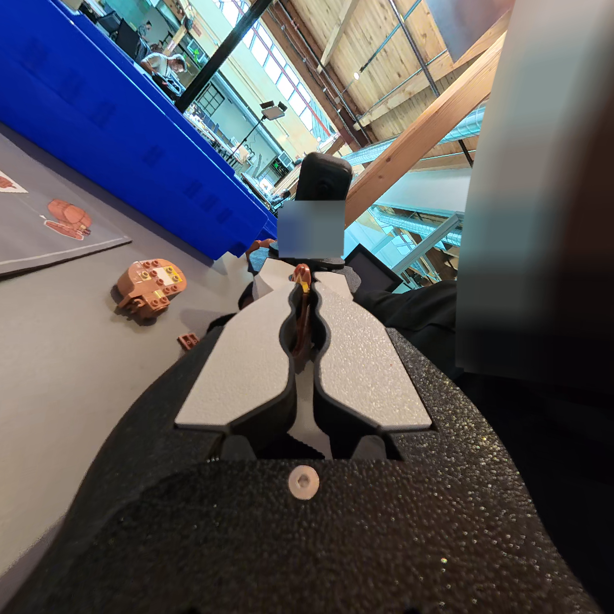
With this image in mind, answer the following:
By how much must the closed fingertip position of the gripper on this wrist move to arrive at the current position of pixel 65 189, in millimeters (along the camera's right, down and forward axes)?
(-204, -89, 76)

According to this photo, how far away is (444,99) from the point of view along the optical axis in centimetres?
161.2

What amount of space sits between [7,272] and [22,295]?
13 millimetres

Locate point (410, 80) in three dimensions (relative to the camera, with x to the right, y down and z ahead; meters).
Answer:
(1.401, -3.078, 3.499)

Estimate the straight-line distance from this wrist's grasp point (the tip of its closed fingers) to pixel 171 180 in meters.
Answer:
0.245

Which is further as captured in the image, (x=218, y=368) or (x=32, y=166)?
(x=32, y=166)

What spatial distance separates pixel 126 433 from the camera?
0.060m

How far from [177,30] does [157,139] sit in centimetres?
701.9

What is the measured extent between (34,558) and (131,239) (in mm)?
230

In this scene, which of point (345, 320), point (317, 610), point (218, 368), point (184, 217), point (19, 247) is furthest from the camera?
point (184, 217)

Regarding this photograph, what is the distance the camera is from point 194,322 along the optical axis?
23.5 centimetres

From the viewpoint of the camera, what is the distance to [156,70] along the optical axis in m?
3.786

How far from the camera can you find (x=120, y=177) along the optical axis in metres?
0.271

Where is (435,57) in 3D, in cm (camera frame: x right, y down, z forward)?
(155.1, -301.2, 311.2)

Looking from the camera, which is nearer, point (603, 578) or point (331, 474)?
point (331, 474)

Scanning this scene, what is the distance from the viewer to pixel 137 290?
179 mm

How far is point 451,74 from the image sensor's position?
303.3cm

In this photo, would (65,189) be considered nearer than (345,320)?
No

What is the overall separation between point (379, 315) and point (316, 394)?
39.0 cm

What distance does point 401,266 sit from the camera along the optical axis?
3.256m

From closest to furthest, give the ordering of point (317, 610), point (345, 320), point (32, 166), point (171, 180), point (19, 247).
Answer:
point (317, 610) < point (345, 320) < point (19, 247) < point (32, 166) < point (171, 180)

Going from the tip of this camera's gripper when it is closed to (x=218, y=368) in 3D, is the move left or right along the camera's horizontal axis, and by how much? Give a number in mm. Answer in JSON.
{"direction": "left", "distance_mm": 26}

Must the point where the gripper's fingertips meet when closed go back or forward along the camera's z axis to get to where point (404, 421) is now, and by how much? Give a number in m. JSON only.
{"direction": "back", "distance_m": 0.079}

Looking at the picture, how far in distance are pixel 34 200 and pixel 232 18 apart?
6.993 metres

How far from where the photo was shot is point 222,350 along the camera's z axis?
84mm

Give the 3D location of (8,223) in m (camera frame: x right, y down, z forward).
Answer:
(-0.177, -0.049, 0.153)

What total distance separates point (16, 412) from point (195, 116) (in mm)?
6274
